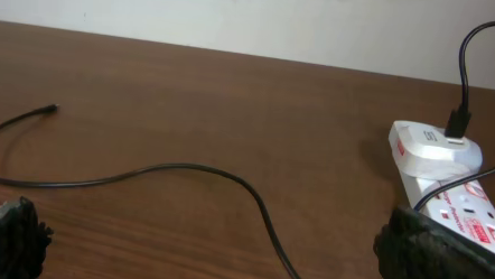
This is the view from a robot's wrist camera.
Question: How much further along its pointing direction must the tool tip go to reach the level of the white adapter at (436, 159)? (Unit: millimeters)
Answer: Roughly 199 millimeters ahead of the tips.

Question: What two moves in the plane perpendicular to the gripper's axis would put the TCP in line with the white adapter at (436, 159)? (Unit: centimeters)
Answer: You'd move 19.8 centimeters right and 12.3 centimeters down.

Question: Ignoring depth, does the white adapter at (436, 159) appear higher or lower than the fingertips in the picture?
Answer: In the picture, the white adapter at (436, 159) appears higher than the fingertips.

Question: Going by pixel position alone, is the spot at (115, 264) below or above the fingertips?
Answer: In the image, the spot at (115, 264) is below the fingertips.

